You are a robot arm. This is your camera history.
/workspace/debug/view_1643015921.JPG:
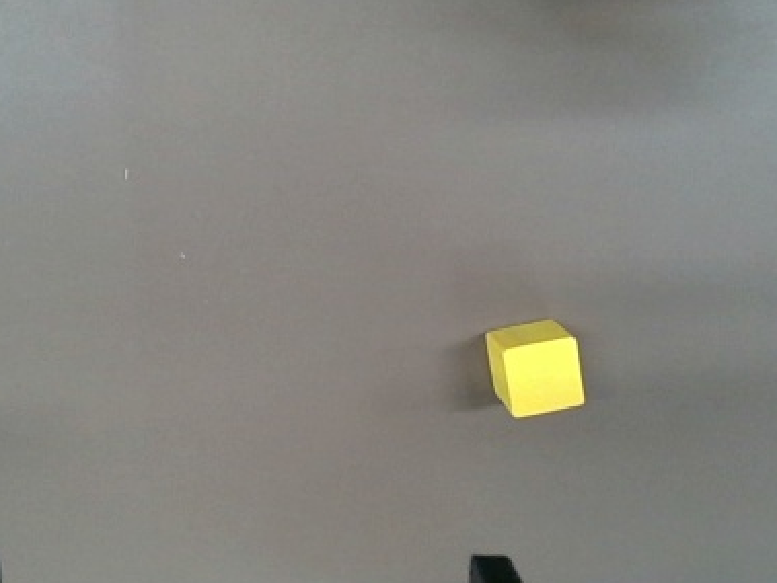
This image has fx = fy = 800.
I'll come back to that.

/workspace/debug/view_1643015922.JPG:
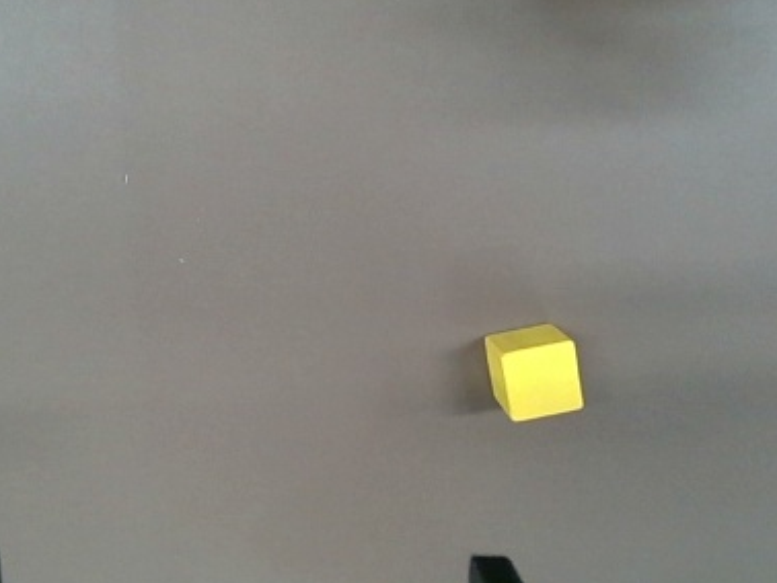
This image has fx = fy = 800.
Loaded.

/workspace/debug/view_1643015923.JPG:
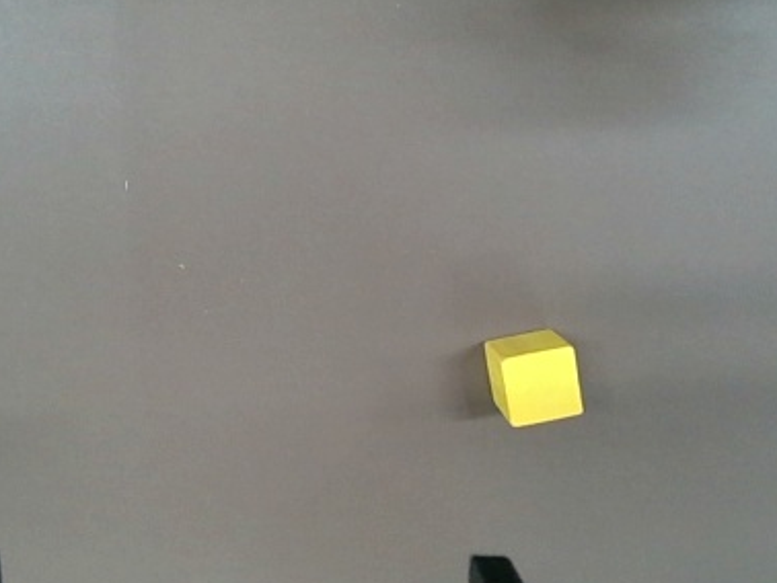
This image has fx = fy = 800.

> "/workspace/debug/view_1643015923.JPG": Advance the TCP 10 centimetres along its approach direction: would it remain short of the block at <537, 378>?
Yes.
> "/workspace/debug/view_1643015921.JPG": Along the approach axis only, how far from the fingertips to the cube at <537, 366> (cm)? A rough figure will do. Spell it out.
Thirty-six centimetres.
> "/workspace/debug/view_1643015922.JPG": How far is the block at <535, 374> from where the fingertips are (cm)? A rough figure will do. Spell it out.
Forty centimetres.
